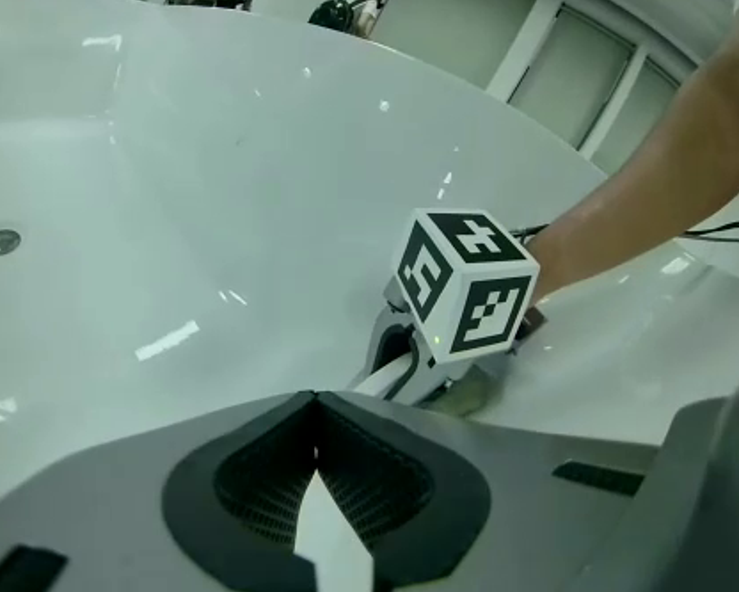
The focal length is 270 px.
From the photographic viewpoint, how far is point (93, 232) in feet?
1.020

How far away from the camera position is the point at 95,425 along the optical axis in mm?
191

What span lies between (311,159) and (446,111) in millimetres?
195

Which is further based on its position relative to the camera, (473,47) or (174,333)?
(473,47)

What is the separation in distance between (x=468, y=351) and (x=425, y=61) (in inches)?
136.16

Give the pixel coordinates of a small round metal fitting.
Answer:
[4, 240]

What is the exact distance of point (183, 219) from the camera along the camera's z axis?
0.425 metres

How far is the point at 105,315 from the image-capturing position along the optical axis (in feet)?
0.867

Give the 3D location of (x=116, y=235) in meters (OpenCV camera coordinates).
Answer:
(-0.447, -0.100, 0.340)

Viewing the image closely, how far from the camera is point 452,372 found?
211mm

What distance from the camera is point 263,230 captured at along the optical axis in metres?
0.391

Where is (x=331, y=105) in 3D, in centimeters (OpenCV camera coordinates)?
(-4.5, -27.2, 32.6)

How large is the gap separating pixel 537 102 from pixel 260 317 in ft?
10.490

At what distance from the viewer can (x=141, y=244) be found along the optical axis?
1.190 feet

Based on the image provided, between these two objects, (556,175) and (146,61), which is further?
(146,61)

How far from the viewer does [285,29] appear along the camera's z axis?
313 millimetres

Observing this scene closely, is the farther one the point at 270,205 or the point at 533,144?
the point at 270,205

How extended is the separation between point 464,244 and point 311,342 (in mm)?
290
